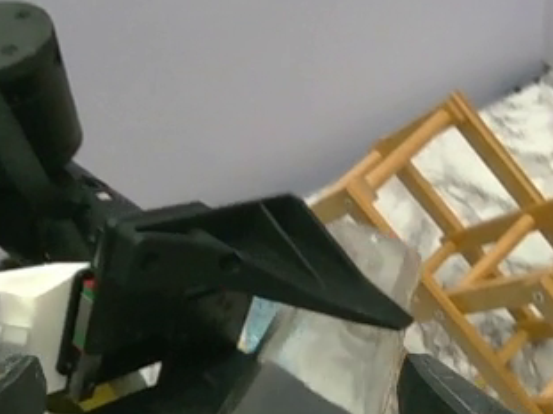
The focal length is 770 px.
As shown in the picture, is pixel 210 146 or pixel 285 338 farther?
pixel 210 146

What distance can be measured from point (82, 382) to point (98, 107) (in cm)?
51.2

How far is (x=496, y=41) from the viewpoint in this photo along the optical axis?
0.975 m

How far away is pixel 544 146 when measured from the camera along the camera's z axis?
89.4cm

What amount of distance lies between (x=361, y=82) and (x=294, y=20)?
0.423ft

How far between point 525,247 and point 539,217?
0.652ft

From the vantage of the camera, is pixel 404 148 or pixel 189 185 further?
pixel 189 185

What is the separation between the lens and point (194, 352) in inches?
13.75

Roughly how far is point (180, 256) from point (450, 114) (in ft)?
1.195

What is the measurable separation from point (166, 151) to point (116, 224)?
573 mm

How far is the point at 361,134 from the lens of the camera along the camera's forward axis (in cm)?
95.9

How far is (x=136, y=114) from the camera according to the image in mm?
801

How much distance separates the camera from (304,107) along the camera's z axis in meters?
0.896

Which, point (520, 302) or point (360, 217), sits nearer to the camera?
point (520, 302)

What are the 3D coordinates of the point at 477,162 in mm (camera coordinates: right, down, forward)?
(229, -49, 895)

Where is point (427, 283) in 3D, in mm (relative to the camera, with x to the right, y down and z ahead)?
(106, 54, 545)

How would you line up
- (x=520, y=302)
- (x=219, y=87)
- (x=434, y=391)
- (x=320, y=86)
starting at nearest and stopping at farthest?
1. (x=434, y=391)
2. (x=520, y=302)
3. (x=219, y=87)
4. (x=320, y=86)

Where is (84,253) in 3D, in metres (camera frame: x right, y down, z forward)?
(-0.085, 0.021, 0.338)

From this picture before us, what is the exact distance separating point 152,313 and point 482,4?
29.11 inches

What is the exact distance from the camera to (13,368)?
130 millimetres

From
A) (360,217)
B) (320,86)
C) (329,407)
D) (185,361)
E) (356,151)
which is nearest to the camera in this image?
(329,407)

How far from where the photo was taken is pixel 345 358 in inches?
11.76

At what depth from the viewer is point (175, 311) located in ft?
1.066
